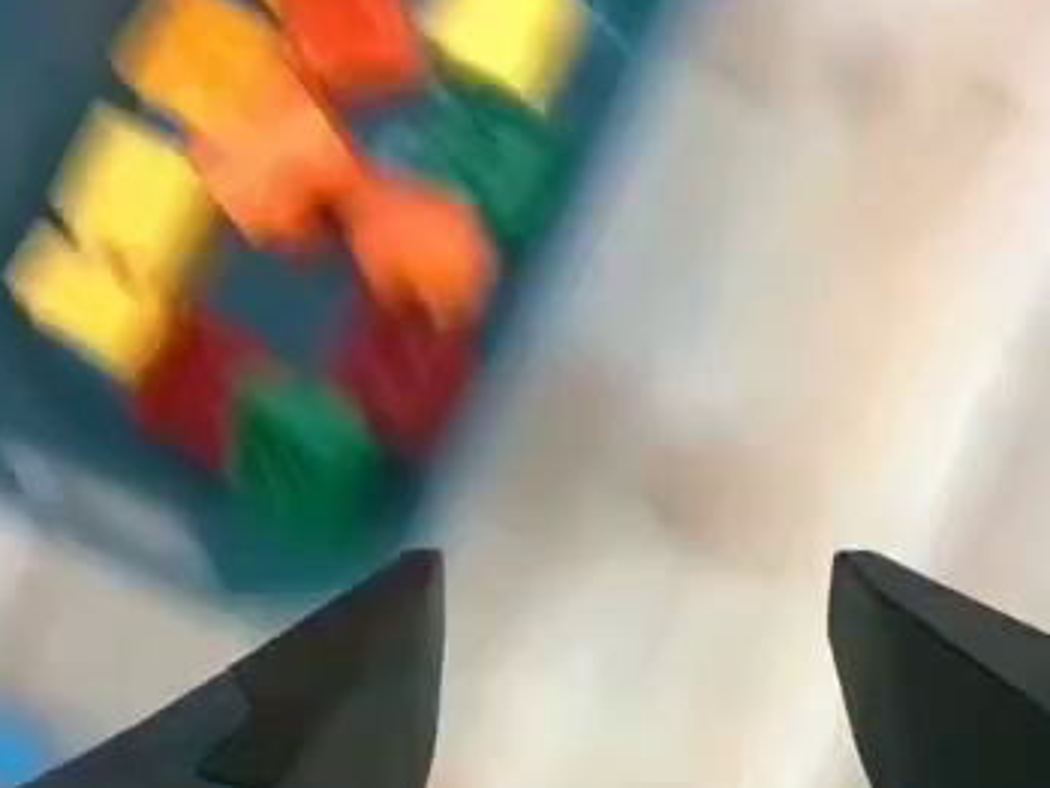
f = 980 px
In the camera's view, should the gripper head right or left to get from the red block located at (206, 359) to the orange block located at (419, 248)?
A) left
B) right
B)
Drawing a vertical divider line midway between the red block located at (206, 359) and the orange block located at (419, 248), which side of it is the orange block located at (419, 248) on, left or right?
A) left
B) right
B)
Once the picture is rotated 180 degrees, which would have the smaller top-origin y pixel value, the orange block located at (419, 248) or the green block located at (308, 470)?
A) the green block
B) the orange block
A)
